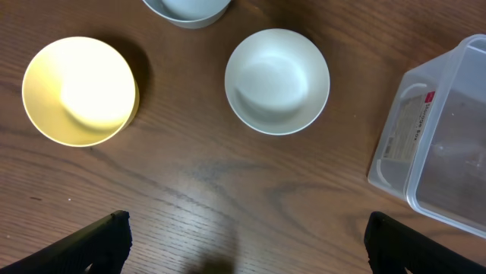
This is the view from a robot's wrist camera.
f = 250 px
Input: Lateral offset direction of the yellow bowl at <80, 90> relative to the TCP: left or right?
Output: Left!
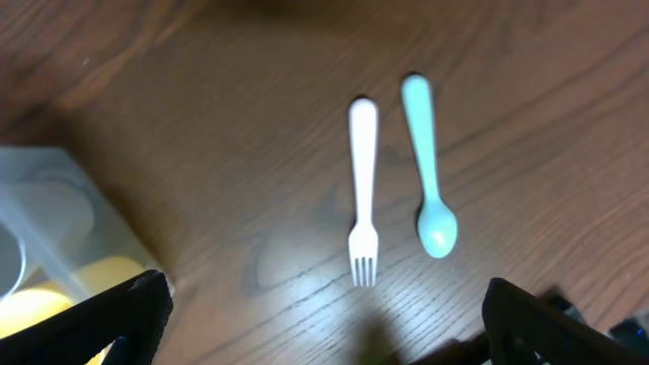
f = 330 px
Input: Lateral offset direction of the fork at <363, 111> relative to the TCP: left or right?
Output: Right!
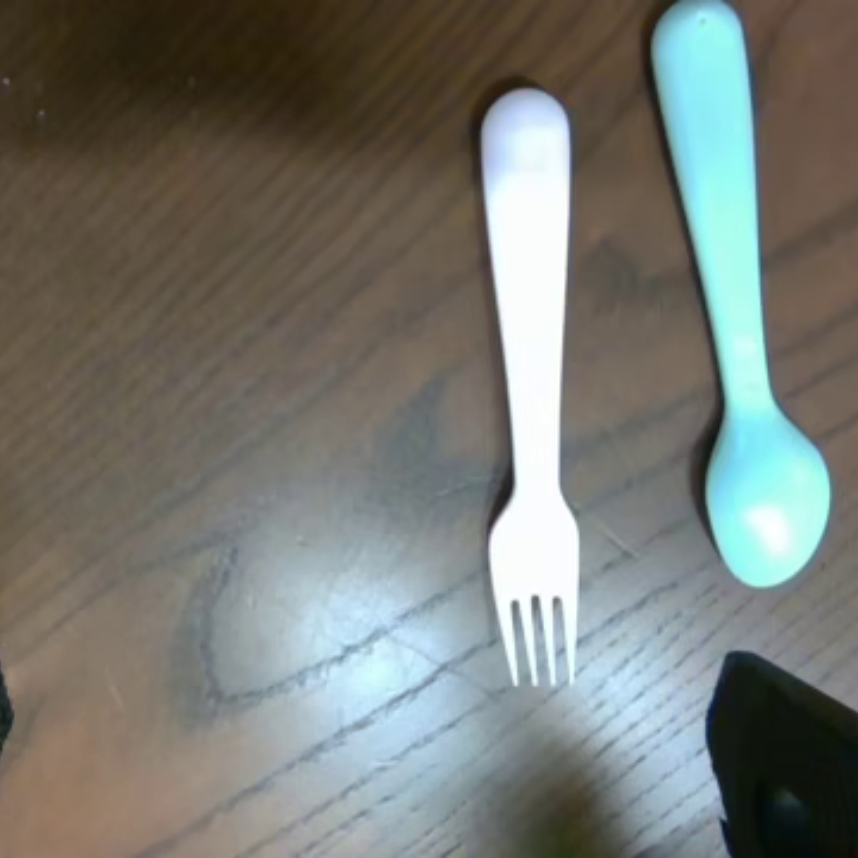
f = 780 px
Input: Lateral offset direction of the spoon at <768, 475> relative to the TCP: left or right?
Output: Right!
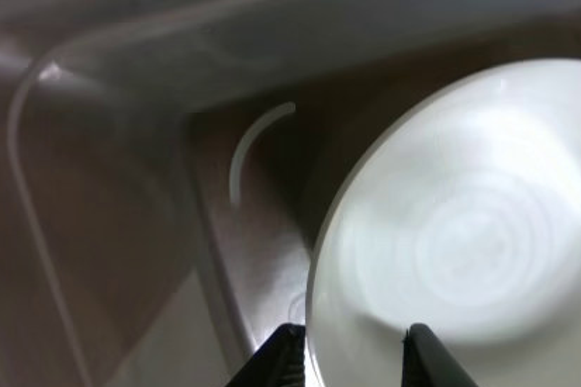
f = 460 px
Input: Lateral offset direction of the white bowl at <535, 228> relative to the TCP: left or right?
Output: Right!
